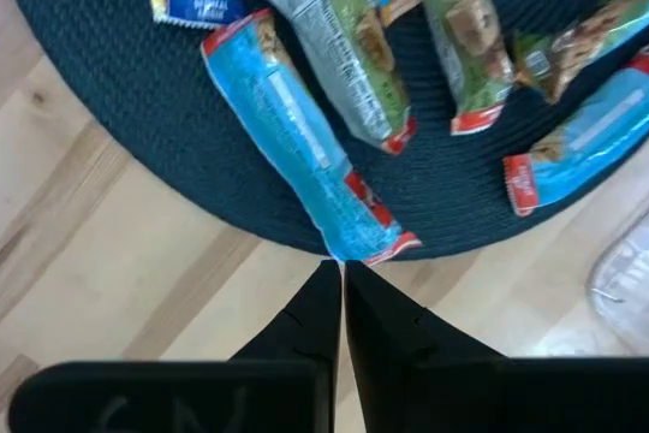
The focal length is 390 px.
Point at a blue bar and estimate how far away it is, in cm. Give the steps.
Pixel: (290, 126)
Edge pixels: (228, 26), (380, 261)
Size in the image = sqrt((380 - 228)**2 + (261 - 26)**2) = 280 px
Actual size ~ 12.5 cm
Depth = focal length * actual size / size in the image = 390 * 12.5 / 280 = 17.4 cm
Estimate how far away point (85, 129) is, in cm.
17.9
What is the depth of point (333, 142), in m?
0.18
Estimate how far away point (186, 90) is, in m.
0.18
